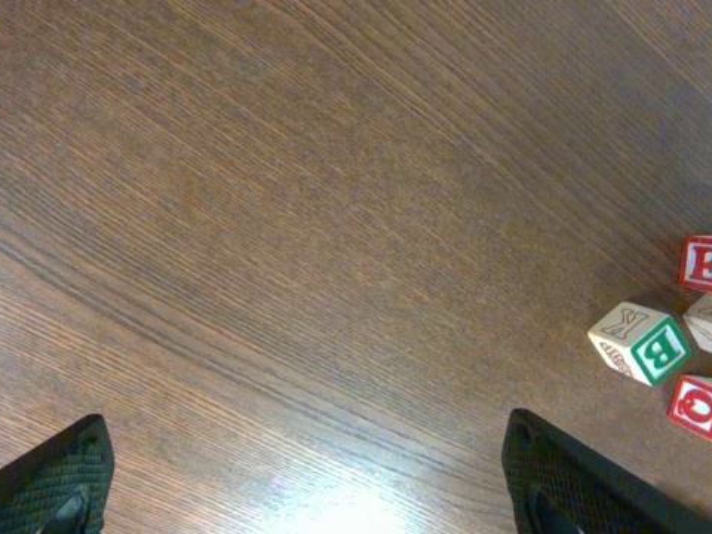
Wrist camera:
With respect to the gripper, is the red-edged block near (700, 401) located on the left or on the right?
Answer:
Right.
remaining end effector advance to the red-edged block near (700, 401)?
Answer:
150 mm.
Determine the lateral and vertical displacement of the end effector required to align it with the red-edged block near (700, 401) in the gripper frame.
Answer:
Right 233 mm; down 124 mm.
